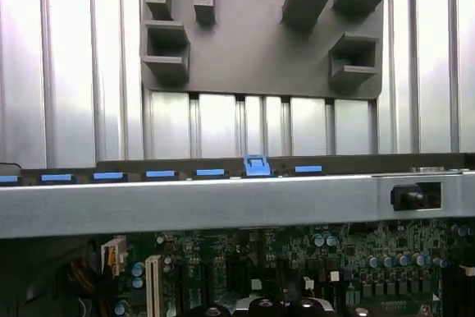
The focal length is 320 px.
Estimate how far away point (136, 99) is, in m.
0.274
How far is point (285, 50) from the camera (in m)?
0.281
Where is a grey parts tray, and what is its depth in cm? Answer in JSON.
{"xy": [258, 36], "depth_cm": 27.9}
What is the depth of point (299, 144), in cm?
28.5
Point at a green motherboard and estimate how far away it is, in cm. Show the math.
Position in the image: (387, 264)
Endpoints: (117, 286), (444, 267)
Size in the image = sqrt((444 - 117)^2 + (286 - 267)^2) = 328 px
Actual size ≈ 27.3 cm
Depth = focal length * actual size / size in the image = 320 * 27.3 / 328 = 26.6 cm
